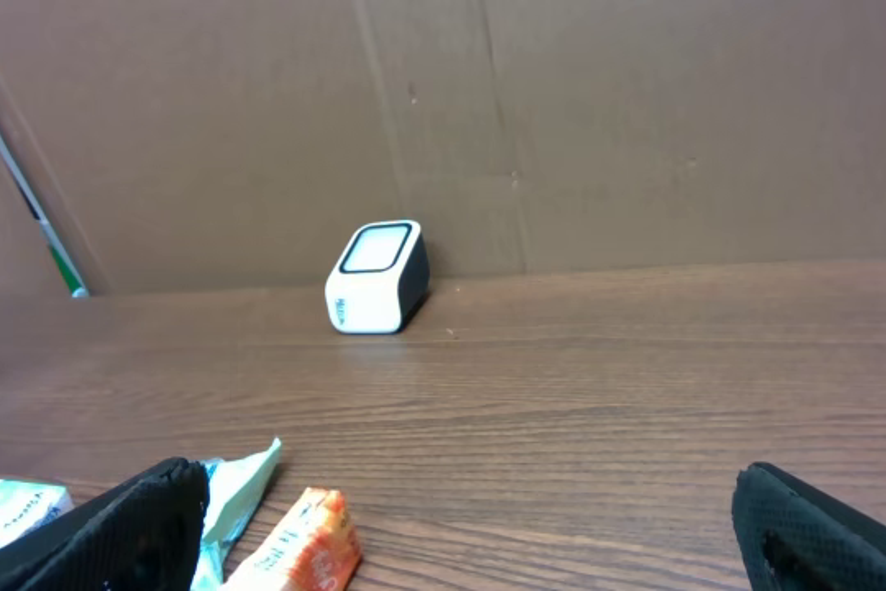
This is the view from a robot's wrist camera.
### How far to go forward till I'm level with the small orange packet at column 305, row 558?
Something like 11 cm.

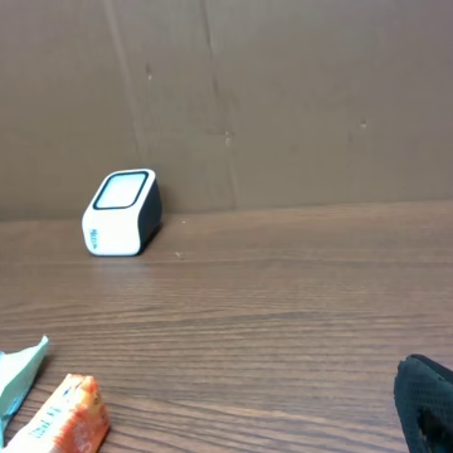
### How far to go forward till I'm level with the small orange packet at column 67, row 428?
Something like 11 cm.

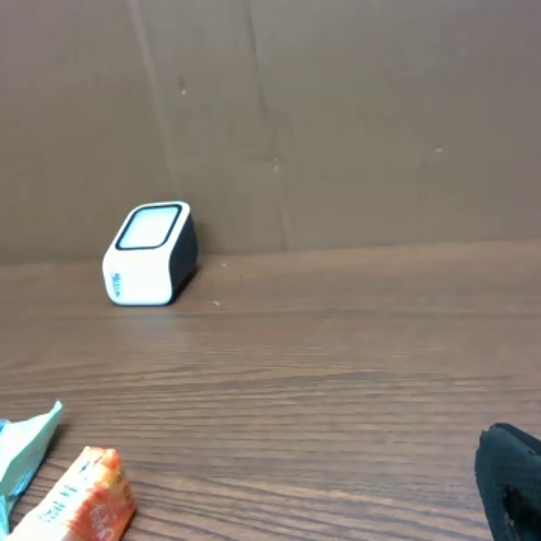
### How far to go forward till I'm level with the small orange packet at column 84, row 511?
Something like 11 cm.

